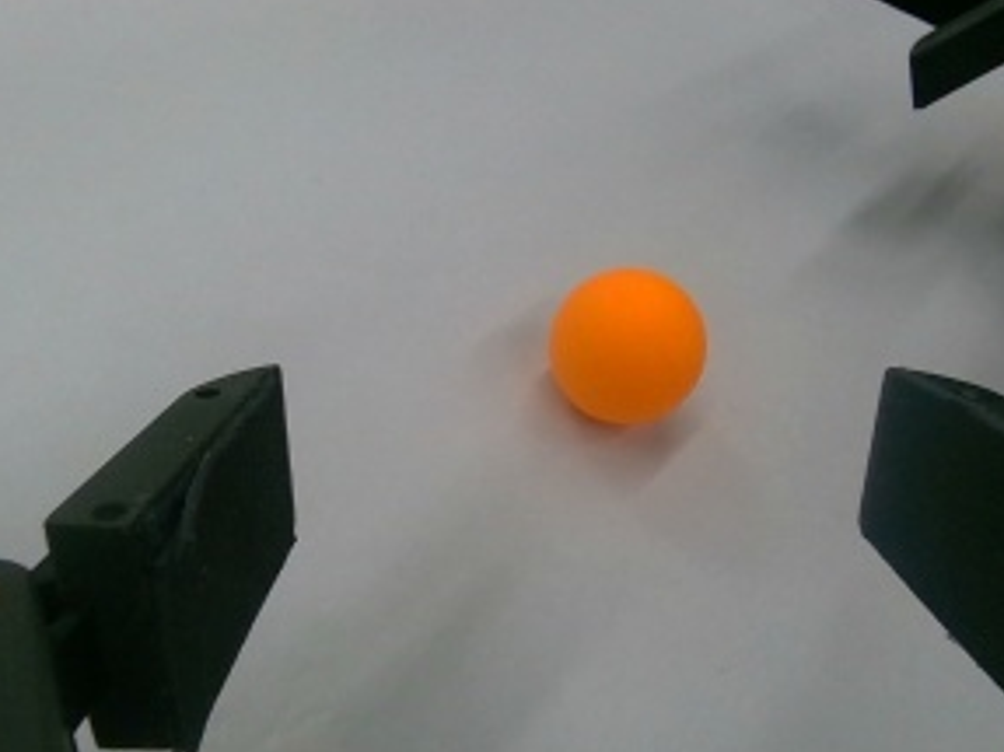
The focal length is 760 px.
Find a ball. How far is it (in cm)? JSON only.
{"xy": [627, 344], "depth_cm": 18.2}
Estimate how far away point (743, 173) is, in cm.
30.7
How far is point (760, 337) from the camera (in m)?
0.245
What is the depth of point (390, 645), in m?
0.158
